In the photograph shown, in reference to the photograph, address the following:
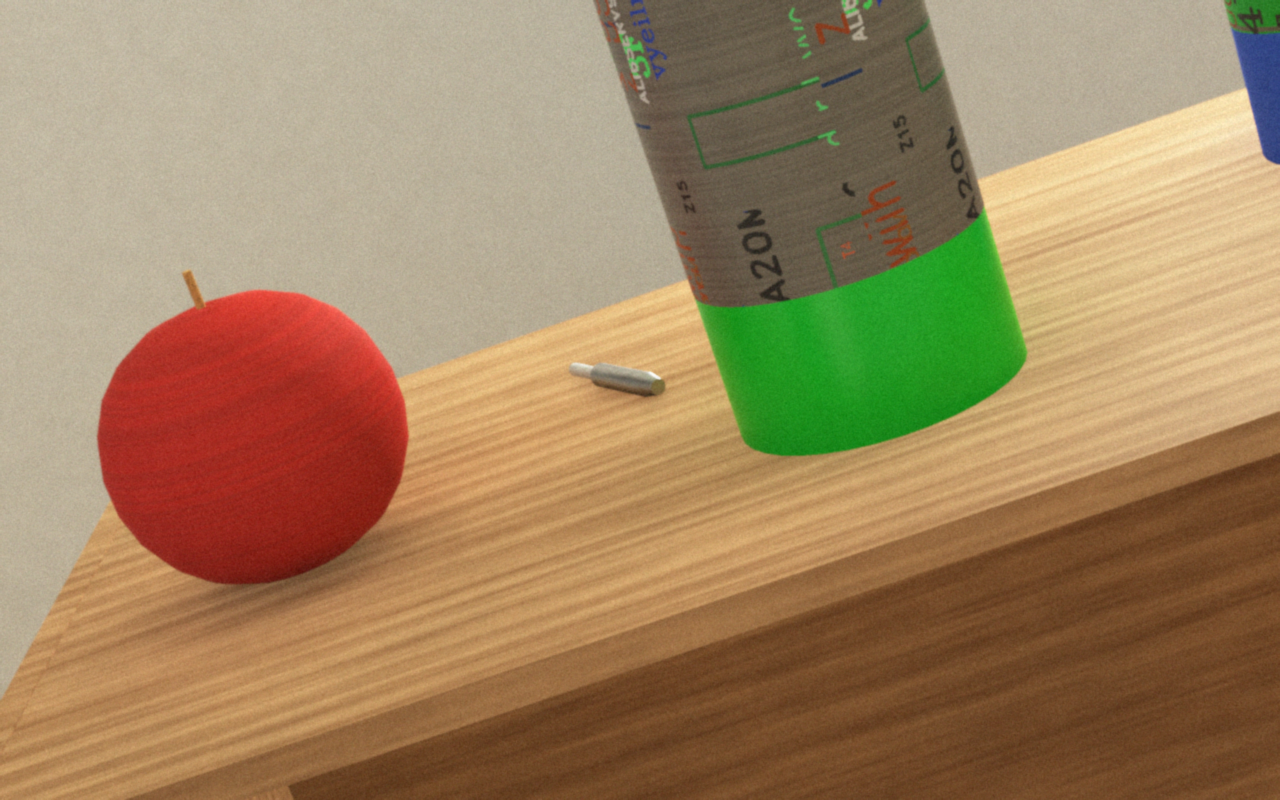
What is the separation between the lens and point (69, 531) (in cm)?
430.1

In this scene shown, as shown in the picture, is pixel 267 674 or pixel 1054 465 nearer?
pixel 1054 465

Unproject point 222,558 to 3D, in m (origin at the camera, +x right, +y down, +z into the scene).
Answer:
(-0.105, 0.040, 0.540)

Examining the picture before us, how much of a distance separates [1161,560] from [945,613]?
0.078 metres

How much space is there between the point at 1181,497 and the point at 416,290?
419.7 centimetres

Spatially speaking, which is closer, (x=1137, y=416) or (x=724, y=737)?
(x=1137, y=416)

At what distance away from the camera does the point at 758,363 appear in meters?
0.521

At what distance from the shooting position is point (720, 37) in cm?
48.7

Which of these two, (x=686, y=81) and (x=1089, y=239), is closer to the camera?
(x=686, y=81)

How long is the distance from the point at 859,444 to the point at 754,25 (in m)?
0.104

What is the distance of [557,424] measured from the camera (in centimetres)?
61.7

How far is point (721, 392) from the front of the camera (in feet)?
1.948

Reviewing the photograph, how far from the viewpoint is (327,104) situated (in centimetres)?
472.0

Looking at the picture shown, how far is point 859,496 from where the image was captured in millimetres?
487

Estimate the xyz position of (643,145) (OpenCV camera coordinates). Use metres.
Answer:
(0.001, -0.062, 0.524)

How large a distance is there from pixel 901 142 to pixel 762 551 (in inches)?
4.02

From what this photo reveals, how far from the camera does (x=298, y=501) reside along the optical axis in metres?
0.533
